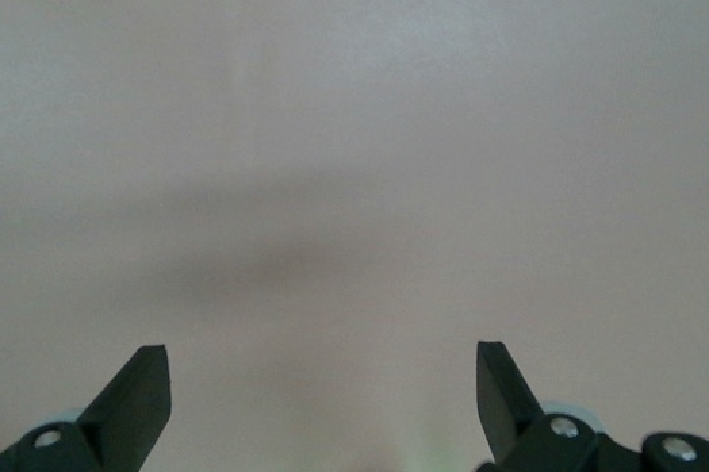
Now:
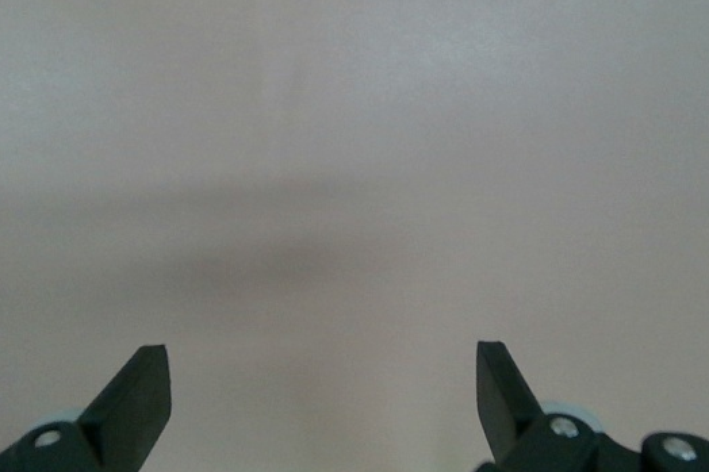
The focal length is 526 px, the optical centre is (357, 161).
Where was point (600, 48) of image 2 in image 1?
[562, 17]
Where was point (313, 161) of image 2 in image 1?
[286, 145]
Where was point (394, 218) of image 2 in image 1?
[370, 197]
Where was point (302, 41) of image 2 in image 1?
[268, 25]
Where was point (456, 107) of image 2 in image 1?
[425, 83]
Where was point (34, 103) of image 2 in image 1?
[0, 102]
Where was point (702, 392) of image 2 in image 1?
[678, 348]
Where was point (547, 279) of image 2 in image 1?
[523, 248]
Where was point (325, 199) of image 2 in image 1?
[301, 182]
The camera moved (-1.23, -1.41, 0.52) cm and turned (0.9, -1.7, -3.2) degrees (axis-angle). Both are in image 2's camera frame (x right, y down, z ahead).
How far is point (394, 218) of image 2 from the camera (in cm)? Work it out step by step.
Match in image 1: (370, 197)
Lens distortion: small
Corrected for the turn = (370, 197) rotated by (-0.9, 1.7, 3.2) degrees = (383, 206)
Parallax in y = 206 − 218 = -12 px
Pixels from centre = 206 − 161 = 45 px
Depth = (focal length × move down − pixels from centre × move ahead) / parallax = (526 × (-1.41) − 45 × 0.52) / (-12) = (-741.66 − 23.4) / (-12) = -765.06 / (-12) = 63.8 cm
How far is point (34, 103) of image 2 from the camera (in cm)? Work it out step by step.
Match in image 1: (0, 102)
Lens distortion: small
Corrected for the turn = (0, 102) rotated by (-0.9, 1.7, 3.2) degrees = (26, 92)
Parallax in y = 92 − 103 = -11 px
Pixels from centre = 92 − 161 = -69 px
Depth = (focal length × move down − pixels from centre × move ahead) / parallax = (526 × (-1.41) − (-69) × 0.52) / (-11) = (-741.66 − (-35.88)) / (-11) = -705.78 / (-11) = 64.2 cm
